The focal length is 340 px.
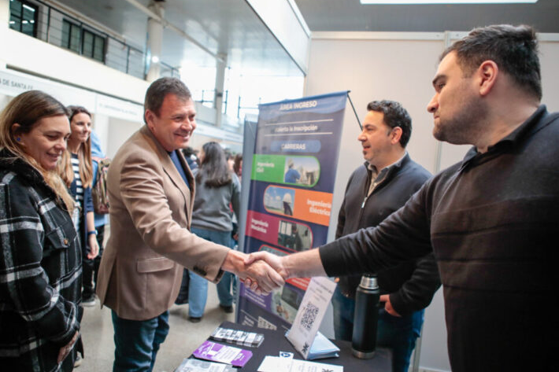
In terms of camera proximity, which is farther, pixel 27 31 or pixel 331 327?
pixel 27 31

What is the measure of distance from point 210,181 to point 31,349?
2.12 meters

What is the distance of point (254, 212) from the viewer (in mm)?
2715

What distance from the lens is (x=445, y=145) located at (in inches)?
100

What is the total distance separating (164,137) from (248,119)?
1337mm

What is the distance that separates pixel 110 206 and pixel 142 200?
26cm

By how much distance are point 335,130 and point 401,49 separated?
1057 millimetres

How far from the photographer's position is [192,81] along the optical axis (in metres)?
13.8

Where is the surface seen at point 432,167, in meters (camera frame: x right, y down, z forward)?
(1.17, -0.15, 2.60)

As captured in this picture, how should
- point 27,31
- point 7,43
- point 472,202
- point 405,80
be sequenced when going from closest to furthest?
point 472,202 < point 405,80 < point 7,43 < point 27,31

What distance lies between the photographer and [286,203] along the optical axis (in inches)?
96.9

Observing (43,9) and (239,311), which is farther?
(43,9)

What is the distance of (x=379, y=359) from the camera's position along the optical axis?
1309 mm

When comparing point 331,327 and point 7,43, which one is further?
point 7,43

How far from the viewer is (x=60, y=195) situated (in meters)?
1.30

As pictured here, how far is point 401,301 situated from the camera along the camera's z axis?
1.63 metres

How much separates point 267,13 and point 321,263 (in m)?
2.14

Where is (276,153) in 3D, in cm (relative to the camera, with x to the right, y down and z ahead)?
(-2, -25, 258)

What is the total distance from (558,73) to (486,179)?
2.32 metres

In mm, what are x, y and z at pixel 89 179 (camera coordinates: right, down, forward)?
(-1533, -51, 2719)

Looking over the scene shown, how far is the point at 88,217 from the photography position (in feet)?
9.21

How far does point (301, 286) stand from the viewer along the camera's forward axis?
91.7 inches

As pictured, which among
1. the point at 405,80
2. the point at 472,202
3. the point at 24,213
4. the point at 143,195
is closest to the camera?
the point at 472,202
